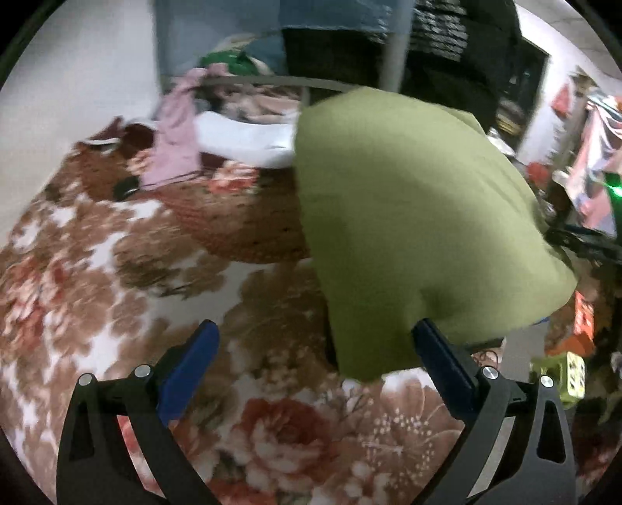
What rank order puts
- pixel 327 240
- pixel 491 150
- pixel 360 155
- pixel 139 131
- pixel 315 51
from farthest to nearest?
pixel 139 131 > pixel 315 51 > pixel 491 150 > pixel 360 155 > pixel 327 240

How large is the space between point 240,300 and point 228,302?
0.018 m

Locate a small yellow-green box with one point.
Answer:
(574, 374)

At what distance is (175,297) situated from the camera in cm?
31.9

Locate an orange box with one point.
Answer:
[583, 317]

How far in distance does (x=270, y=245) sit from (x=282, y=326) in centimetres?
14.4

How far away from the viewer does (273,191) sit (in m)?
0.473

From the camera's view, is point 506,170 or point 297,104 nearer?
point 506,170

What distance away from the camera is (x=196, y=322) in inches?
11.64

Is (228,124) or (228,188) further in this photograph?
(228,124)

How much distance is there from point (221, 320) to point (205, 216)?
0.232 metres

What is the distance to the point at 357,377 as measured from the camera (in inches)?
4.91

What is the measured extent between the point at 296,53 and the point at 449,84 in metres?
0.411

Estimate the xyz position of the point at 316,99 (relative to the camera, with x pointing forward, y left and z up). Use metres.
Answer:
(0.532, -0.001, 0.414)

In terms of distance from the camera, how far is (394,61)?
1.226 ft

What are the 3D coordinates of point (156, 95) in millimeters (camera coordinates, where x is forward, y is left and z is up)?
(640, 647, 655)

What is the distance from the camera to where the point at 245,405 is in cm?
23.0

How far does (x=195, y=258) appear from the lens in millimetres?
370

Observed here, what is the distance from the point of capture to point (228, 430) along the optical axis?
207 millimetres
